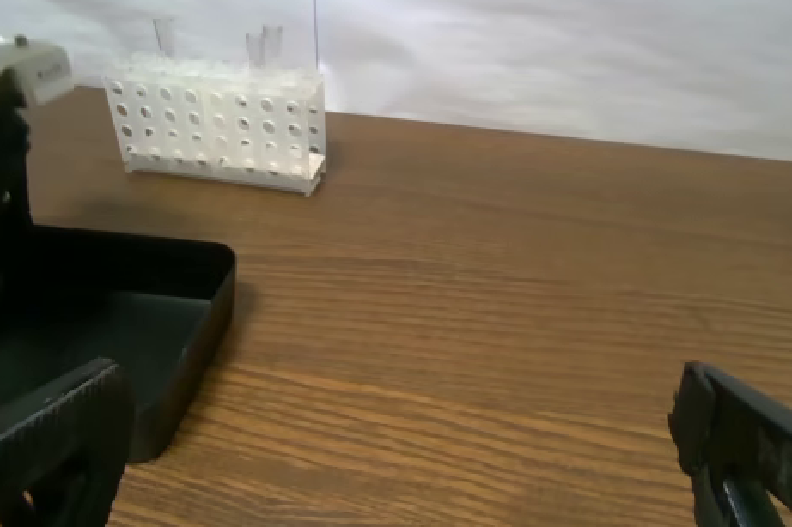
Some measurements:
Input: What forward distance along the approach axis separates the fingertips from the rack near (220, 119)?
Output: That'd be 15.0 inches.
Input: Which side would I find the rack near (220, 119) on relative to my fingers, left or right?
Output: Left, no doubt.
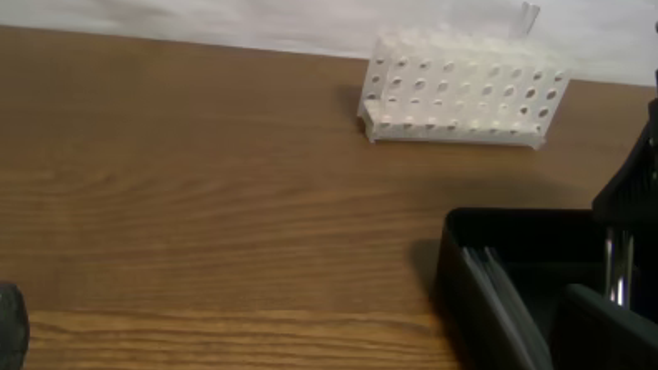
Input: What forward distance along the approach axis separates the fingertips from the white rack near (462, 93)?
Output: That'd be 15.2 inches.
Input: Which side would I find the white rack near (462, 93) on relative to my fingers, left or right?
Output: Right, no doubt.
